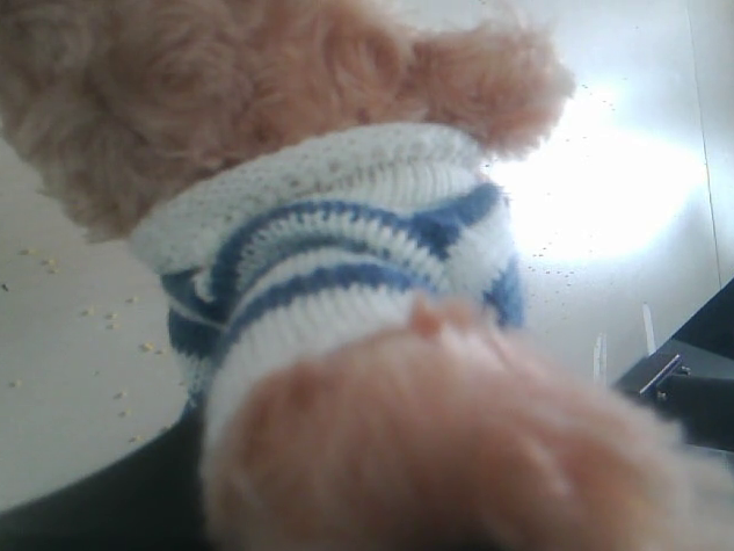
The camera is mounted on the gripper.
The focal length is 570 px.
What's the camera's distance to the spot at (639,77)?
60.7cm.
Say which is more distant from the camera: the spot at (625,59) or the spot at (110,452).
The spot at (625,59).
Can you tell how far the spot at (629,15) is from the camera?
59.4cm.
Identify whichever of the spot at (571,101) and the spot at (36,320) lies farther from the camera.
The spot at (571,101).
distance from the spot at (639,77) to the spot at (110,452)?
61.8cm.
Work out how far the spot at (625,59) is from the spot at (629,15).
5.6cm.
